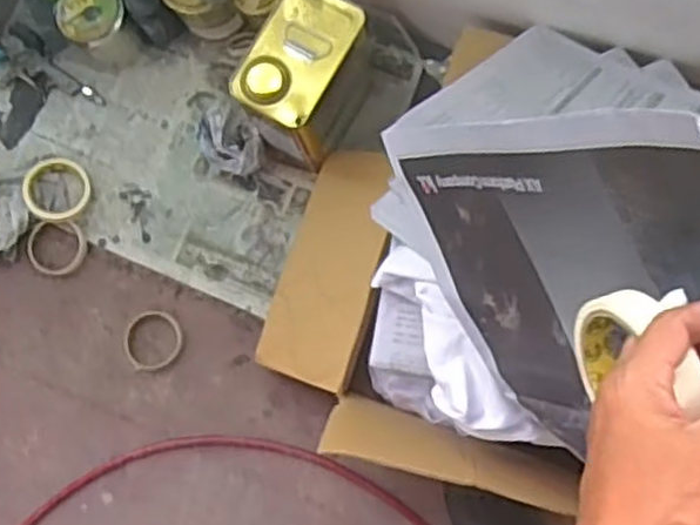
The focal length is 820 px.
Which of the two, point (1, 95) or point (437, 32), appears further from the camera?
point (1, 95)

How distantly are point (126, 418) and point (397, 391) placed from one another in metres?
0.41

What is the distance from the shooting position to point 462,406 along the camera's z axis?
0.85 m

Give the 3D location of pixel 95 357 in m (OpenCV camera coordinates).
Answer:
(-0.378, 0.142, 1.215)

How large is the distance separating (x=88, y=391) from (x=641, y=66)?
0.88 m

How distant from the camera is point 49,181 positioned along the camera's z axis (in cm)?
123.5

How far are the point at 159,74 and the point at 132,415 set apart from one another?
517 mm

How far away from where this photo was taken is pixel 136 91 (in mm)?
1256

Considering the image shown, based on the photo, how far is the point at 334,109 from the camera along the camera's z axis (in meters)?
1.12

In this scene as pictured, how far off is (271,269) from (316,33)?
0.37 meters

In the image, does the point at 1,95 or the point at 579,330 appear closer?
the point at 579,330

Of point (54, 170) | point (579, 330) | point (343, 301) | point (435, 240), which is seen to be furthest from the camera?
point (54, 170)

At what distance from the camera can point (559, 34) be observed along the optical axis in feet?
3.24

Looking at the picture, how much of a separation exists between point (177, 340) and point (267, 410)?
0.17m

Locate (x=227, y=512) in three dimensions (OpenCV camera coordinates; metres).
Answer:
(-0.176, 0.359, 1.180)

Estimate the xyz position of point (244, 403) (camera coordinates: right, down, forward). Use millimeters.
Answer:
(-153, 205, 1198)

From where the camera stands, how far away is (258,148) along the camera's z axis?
116.7cm

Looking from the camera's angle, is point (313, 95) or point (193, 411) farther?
point (193, 411)

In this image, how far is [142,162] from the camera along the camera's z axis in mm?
1244

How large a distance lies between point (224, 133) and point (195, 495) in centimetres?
51.9

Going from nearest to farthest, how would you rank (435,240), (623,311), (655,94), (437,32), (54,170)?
(623,311) < (435,240) < (655,94) < (437,32) < (54,170)

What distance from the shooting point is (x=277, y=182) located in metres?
1.22

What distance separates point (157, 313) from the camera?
121.0 cm
